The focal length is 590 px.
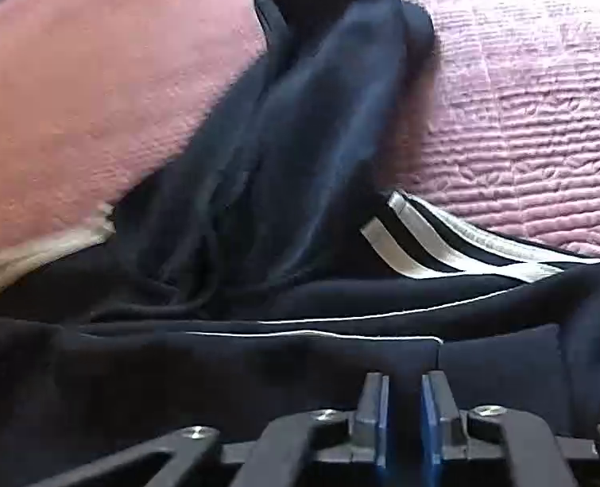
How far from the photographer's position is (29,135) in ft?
1.763

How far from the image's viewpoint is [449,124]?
0.332 metres

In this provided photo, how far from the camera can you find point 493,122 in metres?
0.321

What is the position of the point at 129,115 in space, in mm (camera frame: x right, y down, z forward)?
(-148, -108, 486)

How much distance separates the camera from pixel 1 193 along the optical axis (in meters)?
0.469

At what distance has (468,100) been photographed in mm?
344

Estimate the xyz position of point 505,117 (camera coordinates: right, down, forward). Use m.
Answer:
(0.117, -0.074, 0.321)

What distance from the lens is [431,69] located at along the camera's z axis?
1.254 feet

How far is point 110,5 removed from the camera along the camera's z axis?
2.657ft

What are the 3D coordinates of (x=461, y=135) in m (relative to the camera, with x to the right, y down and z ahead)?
(0.090, -0.061, 0.321)

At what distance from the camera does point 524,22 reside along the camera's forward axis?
15.71 inches

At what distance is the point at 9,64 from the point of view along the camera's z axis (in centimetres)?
77.3
